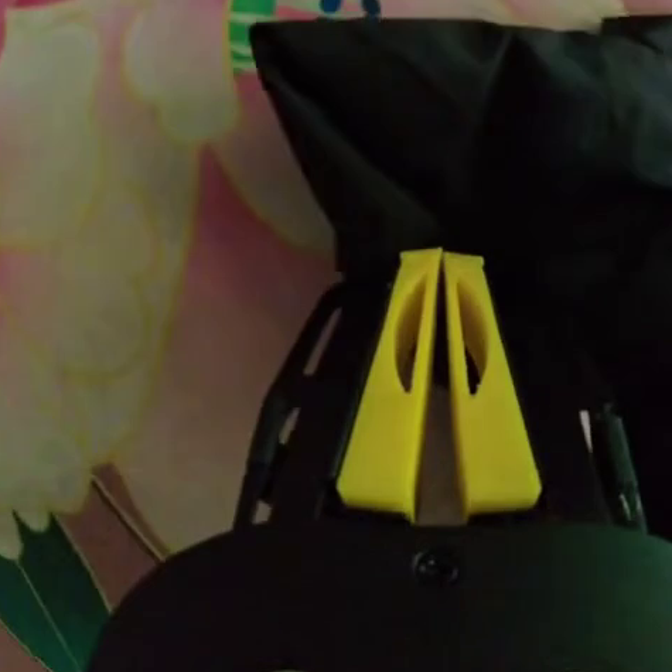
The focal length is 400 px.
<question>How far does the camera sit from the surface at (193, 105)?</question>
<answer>about 196 mm</answer>
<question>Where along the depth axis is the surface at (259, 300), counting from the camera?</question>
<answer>about 203 mm</answer>
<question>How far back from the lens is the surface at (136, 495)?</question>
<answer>about 205 mm</answer>
